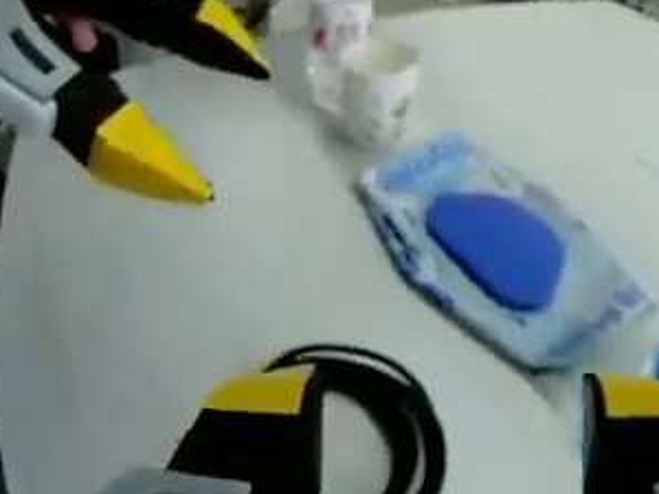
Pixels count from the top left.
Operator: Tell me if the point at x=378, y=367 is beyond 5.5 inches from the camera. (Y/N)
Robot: Y.
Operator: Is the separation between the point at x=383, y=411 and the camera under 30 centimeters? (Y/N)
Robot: Y.
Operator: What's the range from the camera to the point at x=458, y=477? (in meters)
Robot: Estimated at 0.204 meters.
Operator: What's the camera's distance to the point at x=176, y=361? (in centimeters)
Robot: Approximately 25.9 centimeters.
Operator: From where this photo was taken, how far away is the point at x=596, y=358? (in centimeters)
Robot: About 24.0 centimeters.
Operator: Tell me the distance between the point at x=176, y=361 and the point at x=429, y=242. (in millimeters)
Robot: Around 180 millimeters, point to point.
